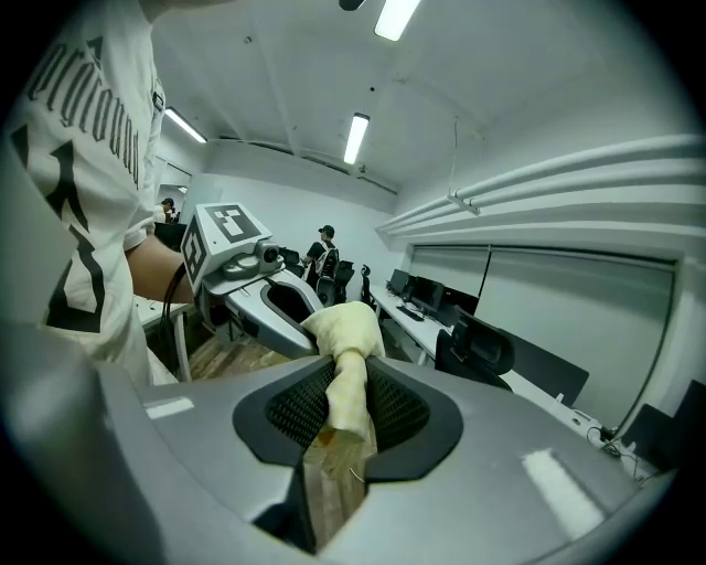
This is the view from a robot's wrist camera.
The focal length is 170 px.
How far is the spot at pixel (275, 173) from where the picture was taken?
The spot at pixel (275, 173) appears at a camera distance of 3.19m.
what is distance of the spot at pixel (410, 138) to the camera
Along the camera's viewing axis, the spot at pixel (410, 138) is 2.02m out.
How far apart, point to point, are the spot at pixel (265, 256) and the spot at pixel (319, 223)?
Between the spot at pixel (265, 256) and the spot at pixel (319, 223), the distance is 3.63m.
